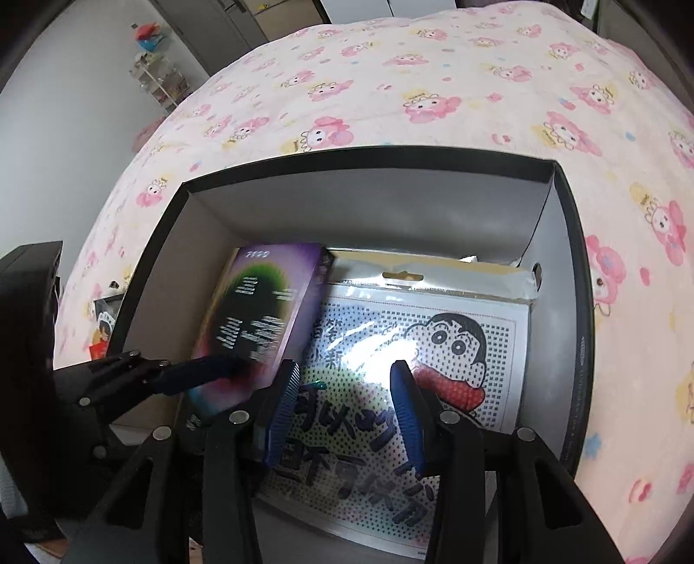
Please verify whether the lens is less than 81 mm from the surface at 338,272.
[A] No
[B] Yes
[A]

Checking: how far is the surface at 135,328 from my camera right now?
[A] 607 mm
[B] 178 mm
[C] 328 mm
[B]

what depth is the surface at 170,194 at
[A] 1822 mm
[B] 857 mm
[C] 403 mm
[C]

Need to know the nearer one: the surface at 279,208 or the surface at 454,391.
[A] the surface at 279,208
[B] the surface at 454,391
[B]

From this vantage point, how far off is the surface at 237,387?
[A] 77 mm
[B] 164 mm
[B]

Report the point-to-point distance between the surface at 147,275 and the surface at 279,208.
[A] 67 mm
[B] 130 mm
[B]

